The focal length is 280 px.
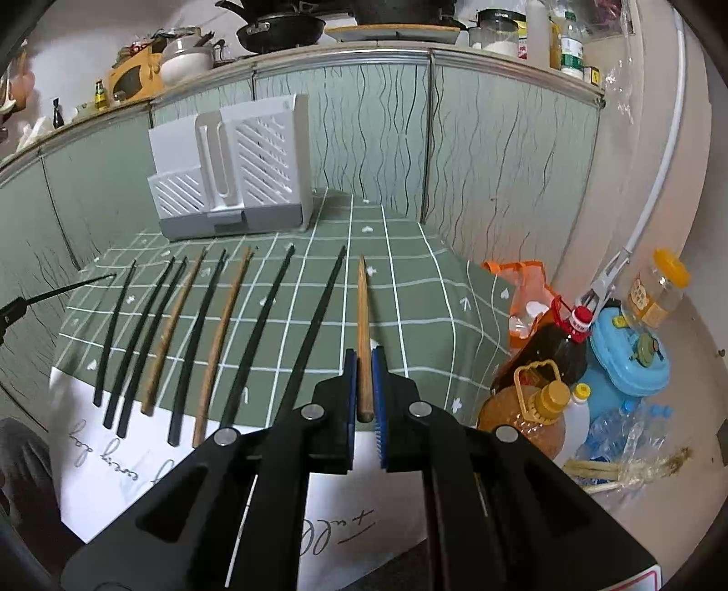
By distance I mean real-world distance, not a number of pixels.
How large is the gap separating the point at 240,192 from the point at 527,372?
21.05 inches

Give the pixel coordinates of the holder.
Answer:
[236, 181]

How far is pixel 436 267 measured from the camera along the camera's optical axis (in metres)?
0.287

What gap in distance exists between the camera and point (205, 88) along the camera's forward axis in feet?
1.810

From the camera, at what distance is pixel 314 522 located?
0.118 m

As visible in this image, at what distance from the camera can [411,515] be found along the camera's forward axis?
0.440 feet

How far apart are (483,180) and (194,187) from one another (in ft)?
1.971

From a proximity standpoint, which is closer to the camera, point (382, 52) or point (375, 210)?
point (375, 210)

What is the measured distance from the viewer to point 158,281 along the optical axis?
281 millimetres

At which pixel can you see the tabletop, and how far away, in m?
(409, 290), 0.267 m

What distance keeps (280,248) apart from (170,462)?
0.864 ft

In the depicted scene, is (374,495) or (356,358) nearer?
(356,358)

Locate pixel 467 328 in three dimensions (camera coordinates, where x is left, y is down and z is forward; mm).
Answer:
(-96, 35, 241)

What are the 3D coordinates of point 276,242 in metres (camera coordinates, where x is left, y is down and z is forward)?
(0.107, -0.060, 0.341)

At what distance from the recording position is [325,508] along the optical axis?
0.125 m

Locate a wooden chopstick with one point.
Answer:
(362, 318)

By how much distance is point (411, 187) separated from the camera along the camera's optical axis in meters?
0.656

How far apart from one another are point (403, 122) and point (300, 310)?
0.532m

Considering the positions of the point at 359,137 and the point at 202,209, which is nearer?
the point at 202,209

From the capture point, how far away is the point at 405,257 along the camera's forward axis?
314mm
